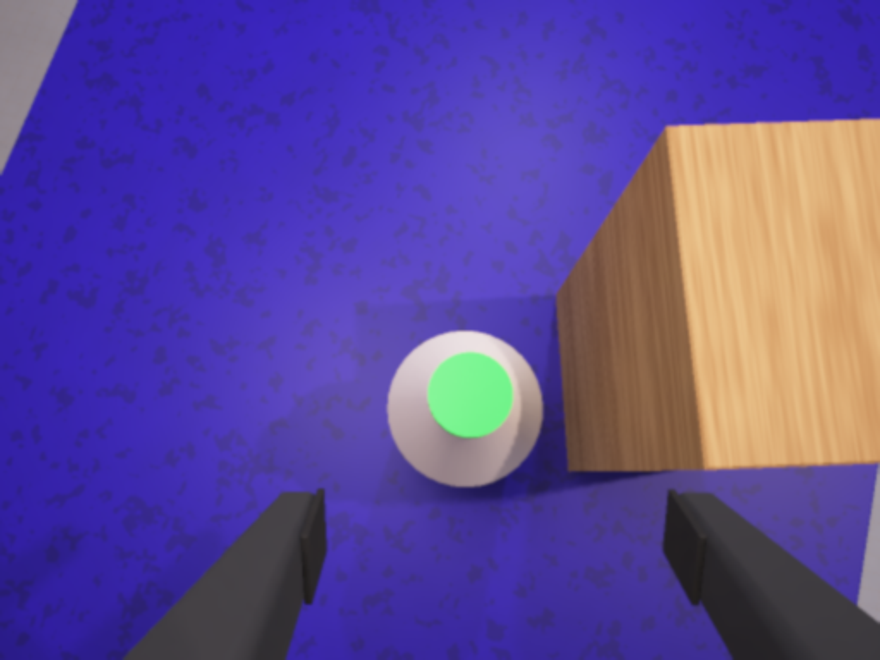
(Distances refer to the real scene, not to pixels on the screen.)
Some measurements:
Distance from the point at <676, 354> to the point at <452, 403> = 76 millimetres
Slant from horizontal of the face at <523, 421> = 60°
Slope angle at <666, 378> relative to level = 90°
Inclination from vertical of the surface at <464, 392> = 90°
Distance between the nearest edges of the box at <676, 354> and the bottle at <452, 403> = 30 millimetres
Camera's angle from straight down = 12°
